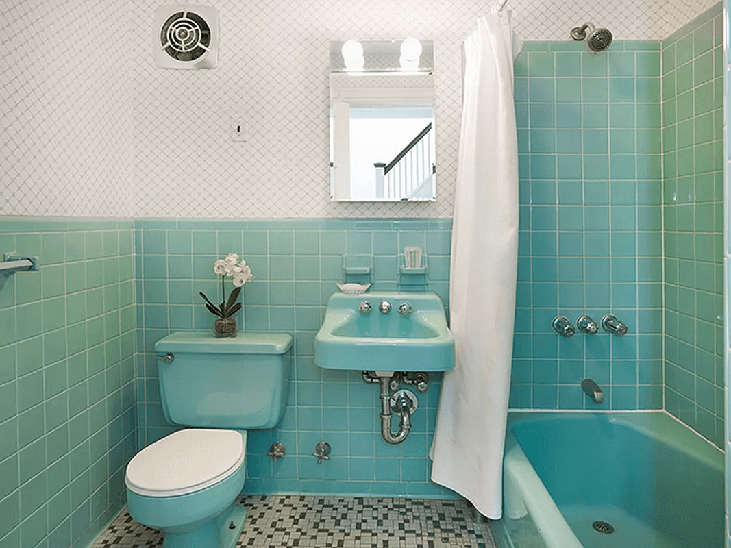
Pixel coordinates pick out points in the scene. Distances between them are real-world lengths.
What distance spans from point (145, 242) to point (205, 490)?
1.15m

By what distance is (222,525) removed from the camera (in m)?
2.05

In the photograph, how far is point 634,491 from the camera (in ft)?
6.82

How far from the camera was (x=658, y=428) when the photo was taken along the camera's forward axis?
6.92ft

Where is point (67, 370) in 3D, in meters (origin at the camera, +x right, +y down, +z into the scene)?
(-1.02, 0.33, 1.91)

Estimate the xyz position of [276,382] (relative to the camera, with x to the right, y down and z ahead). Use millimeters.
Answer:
(-349, 426, 2171)

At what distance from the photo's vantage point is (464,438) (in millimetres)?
2039

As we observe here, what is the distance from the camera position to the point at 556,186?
2.27 metres

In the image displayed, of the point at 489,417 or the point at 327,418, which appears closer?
the point at 489,417

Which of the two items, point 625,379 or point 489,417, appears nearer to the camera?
point 489,417

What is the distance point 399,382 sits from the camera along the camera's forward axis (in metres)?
2.21

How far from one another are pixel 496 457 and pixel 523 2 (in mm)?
1809

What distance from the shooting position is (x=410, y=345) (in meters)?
1.86

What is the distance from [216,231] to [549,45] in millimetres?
1587

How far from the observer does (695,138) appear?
198 centimetres

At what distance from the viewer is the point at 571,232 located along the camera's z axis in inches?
89.4

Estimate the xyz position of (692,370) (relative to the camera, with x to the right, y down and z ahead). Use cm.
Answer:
(122, 36, 203)

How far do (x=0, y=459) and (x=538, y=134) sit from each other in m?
2.17

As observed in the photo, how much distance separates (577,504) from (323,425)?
107 centimetres

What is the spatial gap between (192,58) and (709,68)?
6.51ft
